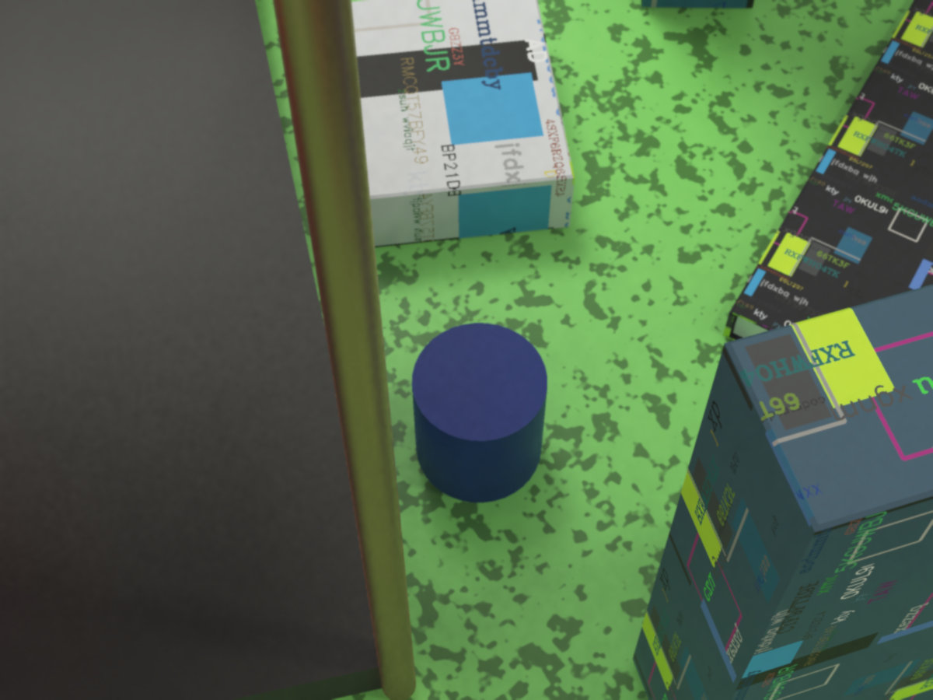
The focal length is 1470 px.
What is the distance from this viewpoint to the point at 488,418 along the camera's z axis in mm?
403

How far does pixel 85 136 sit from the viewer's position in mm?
482

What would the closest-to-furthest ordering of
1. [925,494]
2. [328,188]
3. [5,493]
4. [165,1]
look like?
1. [328,188]
2. [925,494]
3. [5,493]
4. [165,1]

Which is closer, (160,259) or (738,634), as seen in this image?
(738,634)

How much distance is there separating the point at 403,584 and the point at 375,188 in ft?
0.529

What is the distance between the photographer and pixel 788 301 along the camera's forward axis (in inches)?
17.82

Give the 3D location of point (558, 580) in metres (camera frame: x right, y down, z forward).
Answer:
(0.026, 0.066, 0.421)

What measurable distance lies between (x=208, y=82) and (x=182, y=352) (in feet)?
0.346

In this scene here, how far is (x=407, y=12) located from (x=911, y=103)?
17.2cm

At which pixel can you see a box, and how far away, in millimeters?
[459,120], 473 millimeters

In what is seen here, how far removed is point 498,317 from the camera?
467 millimetres

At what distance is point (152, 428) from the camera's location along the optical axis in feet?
1.399

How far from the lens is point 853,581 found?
27.5 centimetres

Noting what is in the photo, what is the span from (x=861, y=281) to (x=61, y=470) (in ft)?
0.812

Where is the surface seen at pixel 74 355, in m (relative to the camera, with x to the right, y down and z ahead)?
(-0.117, 0.002, 0.439)

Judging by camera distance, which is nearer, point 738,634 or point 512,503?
point 738,634

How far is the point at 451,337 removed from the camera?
0.417m

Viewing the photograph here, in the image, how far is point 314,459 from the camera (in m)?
0.421
